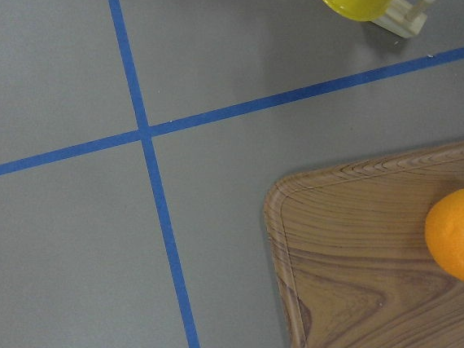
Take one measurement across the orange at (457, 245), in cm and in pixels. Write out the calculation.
True size ≈ 6.6 cm
Edges: (457, 190), (457, 278)
Size in pixels = 278 − 190 = 88 px
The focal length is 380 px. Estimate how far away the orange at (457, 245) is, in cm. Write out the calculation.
Depth = focal length × true size ÷ size in pixels = 380 × 6.6 ÷ 88 = 28.5 cm
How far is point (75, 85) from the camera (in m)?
0.361
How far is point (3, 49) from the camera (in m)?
0.368
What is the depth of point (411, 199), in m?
0.321
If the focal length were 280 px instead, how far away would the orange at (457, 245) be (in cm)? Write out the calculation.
Depth = focal length × true size ÷ size in pixels = 280 × 6.6 ÷ 88 = 21.0 cm
